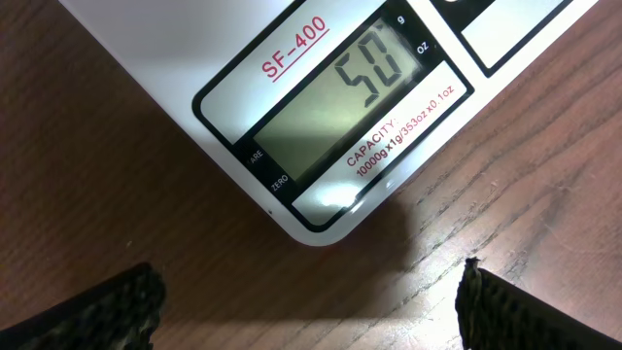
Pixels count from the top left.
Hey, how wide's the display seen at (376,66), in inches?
About 0.7 in
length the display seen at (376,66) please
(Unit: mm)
About 53 mm
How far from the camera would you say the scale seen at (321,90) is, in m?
About 0.094 m
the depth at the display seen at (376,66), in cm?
About 9.5 cm
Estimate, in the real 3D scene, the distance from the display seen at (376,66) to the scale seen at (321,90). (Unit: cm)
About 1.8 cm
